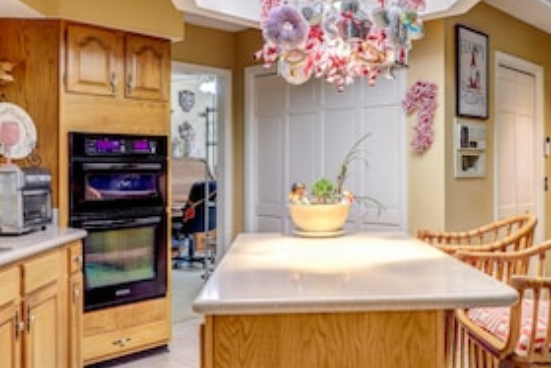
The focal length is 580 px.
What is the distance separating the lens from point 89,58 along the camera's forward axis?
3563 mm

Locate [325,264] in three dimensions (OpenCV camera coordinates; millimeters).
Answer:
(177, 274, 1977)

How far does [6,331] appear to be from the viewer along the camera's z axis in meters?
2.47

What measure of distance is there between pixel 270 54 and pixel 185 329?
2.91 meters

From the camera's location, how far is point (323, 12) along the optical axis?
85.8 inches

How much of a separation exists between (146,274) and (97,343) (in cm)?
52

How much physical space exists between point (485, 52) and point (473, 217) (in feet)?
4.21

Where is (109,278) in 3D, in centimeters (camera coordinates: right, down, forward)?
(-103, 59, 370)

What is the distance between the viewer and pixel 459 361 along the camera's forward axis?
8.53 feet

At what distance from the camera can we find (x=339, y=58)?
2208 millimetres

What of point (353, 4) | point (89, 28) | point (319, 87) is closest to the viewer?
point (353, 4)

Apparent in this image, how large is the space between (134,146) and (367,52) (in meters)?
2.05

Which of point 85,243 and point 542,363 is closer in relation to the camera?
point 542,363

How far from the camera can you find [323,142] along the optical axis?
15.5ft

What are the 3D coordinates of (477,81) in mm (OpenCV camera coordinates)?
(1533, -777, 4276)

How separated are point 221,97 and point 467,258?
3602 millimetres

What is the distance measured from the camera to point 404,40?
7.47 ft

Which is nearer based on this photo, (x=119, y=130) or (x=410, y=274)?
(x=410, y=274)

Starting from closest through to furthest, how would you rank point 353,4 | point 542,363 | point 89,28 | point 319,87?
point 542,363, point 353,4, point 89,28, point 319,87

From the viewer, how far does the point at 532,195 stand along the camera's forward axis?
4.99m

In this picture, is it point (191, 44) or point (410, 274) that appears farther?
point (191, 44)

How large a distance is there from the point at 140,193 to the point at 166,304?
2.60 ft

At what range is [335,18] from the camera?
2.15m
